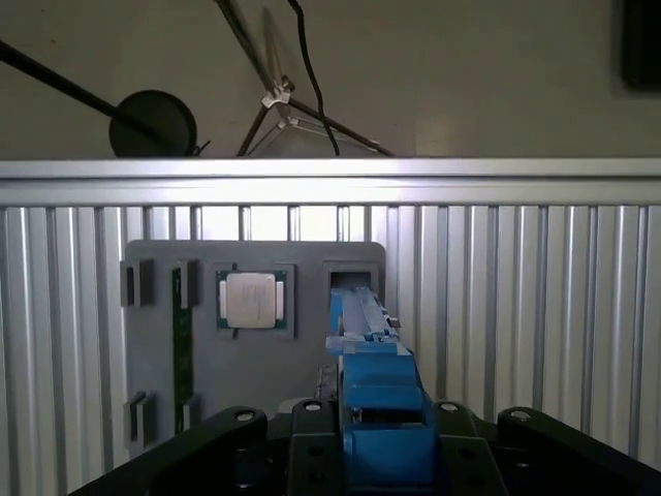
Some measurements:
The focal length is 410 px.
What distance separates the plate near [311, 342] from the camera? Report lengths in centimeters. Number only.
32.1
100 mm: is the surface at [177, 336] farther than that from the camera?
Yes.
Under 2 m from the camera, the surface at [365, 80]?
Yes.
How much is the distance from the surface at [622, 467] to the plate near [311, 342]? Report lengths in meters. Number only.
0.250
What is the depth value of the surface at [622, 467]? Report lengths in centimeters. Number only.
8.5
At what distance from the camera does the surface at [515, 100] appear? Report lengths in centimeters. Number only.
112.1
